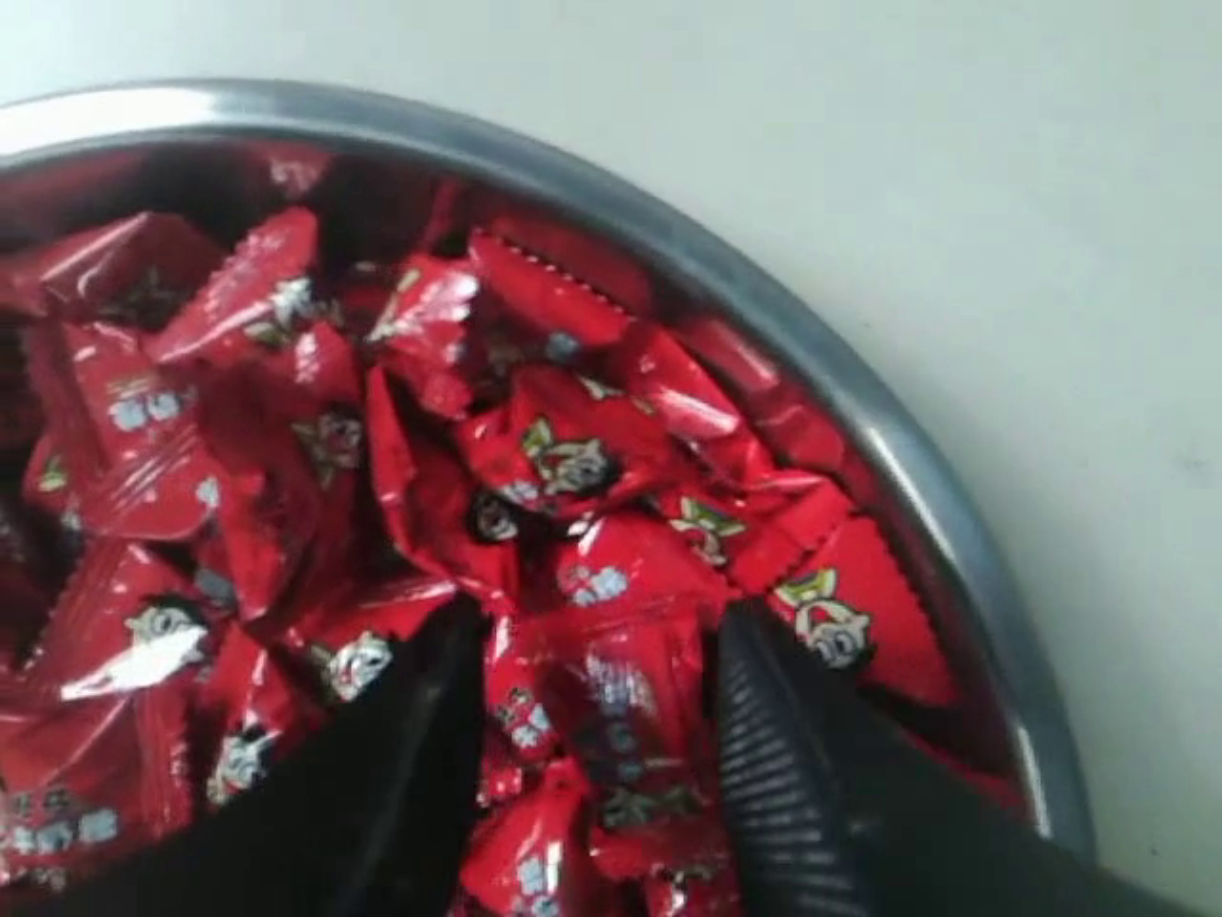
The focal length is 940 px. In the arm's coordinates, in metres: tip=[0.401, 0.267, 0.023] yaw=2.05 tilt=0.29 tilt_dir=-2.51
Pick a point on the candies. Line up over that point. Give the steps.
Candies: at (556, 461)
Spot straight below the gripper: (607, 624)
Offset right in the picture: about -0.007 m
Offset up in the picture: about 0.025 m
Picture right, in the arm's axes = (cos(yaw), sin(yaw)) = (cos(2.05), sin(2.05)) = (-0.461, 0.887)
Picture up, in the arm's axes = (-sin(yaw), cos(yaw)) = (-0.887, -0.461)
Move = offset right * picture right + offset up * picture up = -0.007 * (-0.461, 0.887) + 0.025 * (-0.887, -0.461) = (-0.019, -0.018) m
Target = tip + move = (0.401, 0.267) + (-0.019, -0.018) = (0.382, 0.249) m
Length of the move = sqrt((-0.019)^2 + (-0.018)^2) = 0.026 m
Lined up already (within 0.02 m)? 0.026 >= 0.02, so no
